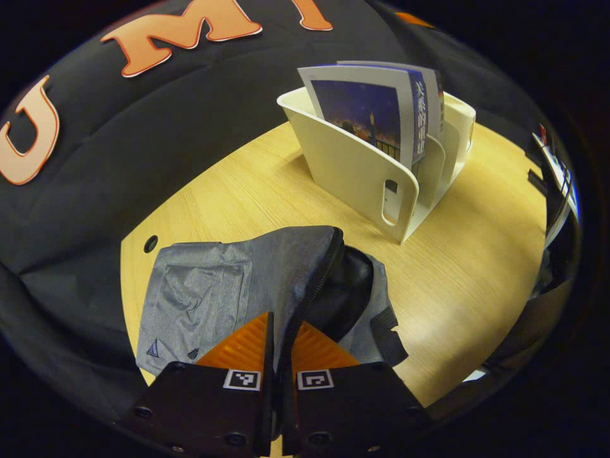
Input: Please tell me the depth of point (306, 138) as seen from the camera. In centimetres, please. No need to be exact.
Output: 29
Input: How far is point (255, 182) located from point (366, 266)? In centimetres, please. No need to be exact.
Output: 33
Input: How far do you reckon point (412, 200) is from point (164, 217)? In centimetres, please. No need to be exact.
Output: 58
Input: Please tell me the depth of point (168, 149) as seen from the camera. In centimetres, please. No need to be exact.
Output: 41
